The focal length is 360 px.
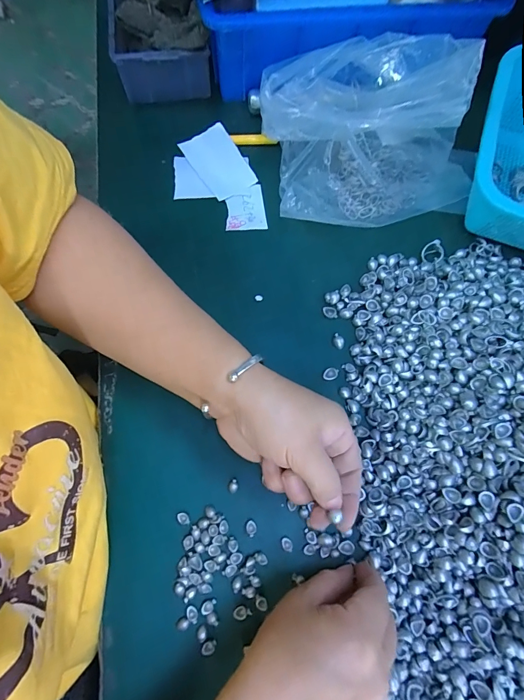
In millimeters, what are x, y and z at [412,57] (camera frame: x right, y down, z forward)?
(133, -258, 317)

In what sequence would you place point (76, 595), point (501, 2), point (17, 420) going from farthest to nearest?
point (501, 2) → point (76, 595) → point (17, 420)

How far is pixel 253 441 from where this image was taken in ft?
0.752

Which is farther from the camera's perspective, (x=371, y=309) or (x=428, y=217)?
(x=428, y=217)

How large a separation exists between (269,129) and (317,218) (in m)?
0.095

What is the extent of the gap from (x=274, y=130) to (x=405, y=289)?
19.1 cm

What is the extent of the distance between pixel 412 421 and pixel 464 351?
0.070 metres

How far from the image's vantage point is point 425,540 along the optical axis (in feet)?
0.880

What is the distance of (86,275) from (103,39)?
280 mm

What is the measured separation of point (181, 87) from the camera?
37.6cm

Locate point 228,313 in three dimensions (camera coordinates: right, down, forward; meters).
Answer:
(-0.031, -0.033, 0.330)

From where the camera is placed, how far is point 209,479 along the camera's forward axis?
0.290 metres

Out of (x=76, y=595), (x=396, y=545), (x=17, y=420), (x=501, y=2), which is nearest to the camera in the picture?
(x=17, y=420)

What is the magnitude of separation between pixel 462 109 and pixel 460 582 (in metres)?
0.360

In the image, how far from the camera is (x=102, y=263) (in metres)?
0.234

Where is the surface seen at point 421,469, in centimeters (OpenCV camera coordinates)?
(12.4, 9.3, 27.9)

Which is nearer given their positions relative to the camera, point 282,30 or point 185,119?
point 282,30

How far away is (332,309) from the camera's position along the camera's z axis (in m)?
0.329

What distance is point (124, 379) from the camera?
1.026 feet

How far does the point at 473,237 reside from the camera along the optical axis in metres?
0.356

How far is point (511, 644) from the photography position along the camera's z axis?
23.3cm

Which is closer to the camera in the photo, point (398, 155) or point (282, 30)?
point (282, 30)

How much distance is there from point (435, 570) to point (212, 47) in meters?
0.484
